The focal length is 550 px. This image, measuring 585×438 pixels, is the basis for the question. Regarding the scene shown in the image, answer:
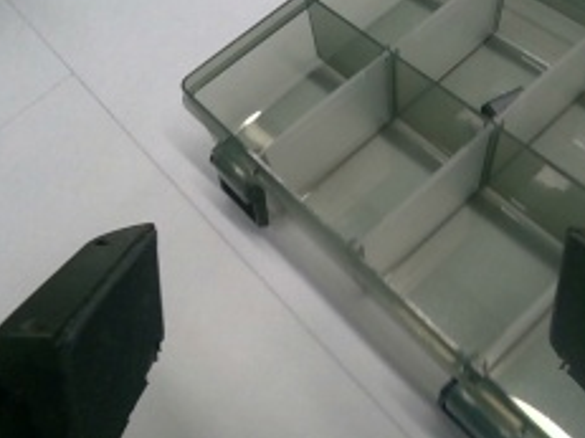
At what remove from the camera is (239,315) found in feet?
0.693

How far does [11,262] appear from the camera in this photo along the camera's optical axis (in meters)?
0.243

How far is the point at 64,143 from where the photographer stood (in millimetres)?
268

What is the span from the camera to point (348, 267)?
18.4 cm

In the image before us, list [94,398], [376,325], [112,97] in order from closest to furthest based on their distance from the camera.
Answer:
[94,398] → [376,325] → [112,97]

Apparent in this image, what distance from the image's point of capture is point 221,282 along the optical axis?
0.718 feet

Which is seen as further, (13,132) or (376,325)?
(13,132)

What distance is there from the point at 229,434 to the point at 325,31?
16.1cm

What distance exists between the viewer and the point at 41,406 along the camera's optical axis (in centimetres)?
6.8

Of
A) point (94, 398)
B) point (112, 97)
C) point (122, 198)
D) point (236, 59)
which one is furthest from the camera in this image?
point (112, 97)

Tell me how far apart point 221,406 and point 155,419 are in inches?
0.99

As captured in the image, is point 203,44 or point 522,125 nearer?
point 522,125

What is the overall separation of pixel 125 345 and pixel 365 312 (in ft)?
0.425

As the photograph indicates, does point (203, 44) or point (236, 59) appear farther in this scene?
point (203, 44)

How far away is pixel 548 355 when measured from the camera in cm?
18.1

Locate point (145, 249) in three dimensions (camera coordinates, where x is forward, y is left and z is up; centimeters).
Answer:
(9.1, 2.4, -0.5)

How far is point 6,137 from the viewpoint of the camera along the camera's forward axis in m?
0.277

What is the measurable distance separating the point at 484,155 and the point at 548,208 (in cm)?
2.8

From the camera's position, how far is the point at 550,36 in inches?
9.35

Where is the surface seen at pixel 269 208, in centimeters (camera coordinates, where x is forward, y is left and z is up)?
(21.8, 0.9, 0.4)

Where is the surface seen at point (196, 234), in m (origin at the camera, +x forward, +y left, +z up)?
(0.231, 0.040, -0.006)

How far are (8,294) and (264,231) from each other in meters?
0.113

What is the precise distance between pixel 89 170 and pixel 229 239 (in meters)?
0.080
